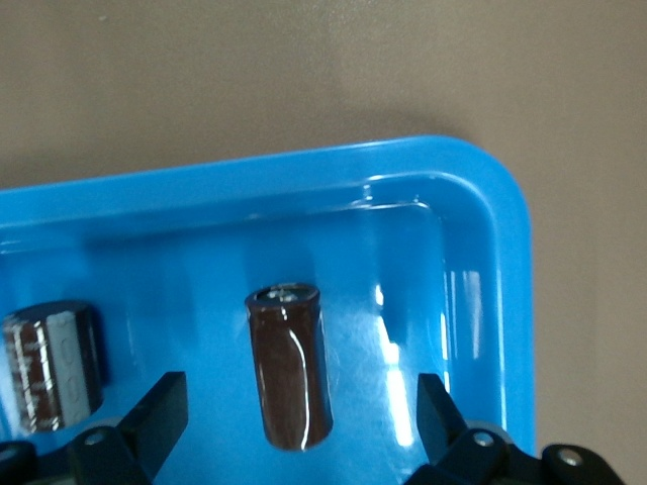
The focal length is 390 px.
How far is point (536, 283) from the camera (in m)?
0.17
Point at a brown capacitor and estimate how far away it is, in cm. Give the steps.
Pixel: (290, 366)
Endpoints: (281, 283), (298, 450)
Size in pixels = √((298 - 281)² + (450 - 283)²) = 168 px
Physical size ≈ 6.7 cm
Distance = focal length × physical size / size in pixels = 390 × 6.7 / 168 = 15.6 cm
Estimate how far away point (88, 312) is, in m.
0.17
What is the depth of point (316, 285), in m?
0.17
